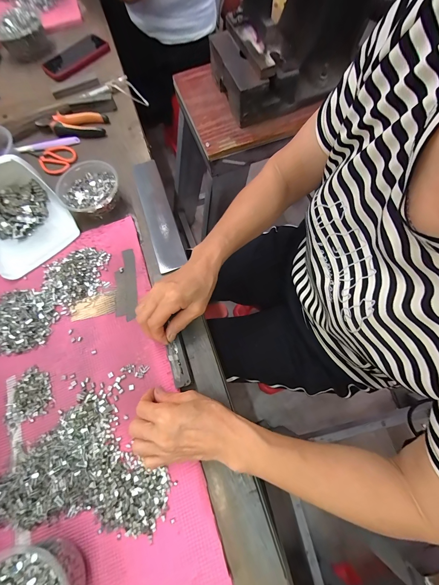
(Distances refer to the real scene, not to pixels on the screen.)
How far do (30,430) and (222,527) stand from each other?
0.284 metres

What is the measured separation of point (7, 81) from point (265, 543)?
1.086 m

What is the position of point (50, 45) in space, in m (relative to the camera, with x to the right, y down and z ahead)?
(-0.463, -0.677, 0.678)

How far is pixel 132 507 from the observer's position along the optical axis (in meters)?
0.293

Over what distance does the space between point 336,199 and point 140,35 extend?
3.214 feet

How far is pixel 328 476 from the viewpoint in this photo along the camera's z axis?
258 mm

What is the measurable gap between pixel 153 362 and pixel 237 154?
1.591ft

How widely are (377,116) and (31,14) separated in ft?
3.083

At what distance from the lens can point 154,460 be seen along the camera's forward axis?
0.283 metres

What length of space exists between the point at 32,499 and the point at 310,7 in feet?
2.884

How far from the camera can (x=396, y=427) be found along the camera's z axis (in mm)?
767

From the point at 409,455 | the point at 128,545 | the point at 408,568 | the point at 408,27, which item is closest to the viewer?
the point at 408,27

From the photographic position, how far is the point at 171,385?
34.9 cm

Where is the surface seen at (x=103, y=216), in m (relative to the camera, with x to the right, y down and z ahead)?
(-0.211, -0.139, 0.452)

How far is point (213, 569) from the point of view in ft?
0.910

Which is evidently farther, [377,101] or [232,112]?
[232,112]

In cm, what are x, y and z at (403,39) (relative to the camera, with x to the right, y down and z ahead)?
(14.7, -20.2, 19.8)

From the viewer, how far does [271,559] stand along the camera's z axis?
0.291m

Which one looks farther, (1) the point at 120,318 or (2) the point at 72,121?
(2) the point at 72,121

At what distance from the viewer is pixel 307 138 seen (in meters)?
0.329

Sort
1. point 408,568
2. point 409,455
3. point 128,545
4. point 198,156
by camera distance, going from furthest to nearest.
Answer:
point 198,156
point 408,568
point 128,545
point 409,455

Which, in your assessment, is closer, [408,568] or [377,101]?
[377,101]

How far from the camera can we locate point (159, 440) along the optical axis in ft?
0.875
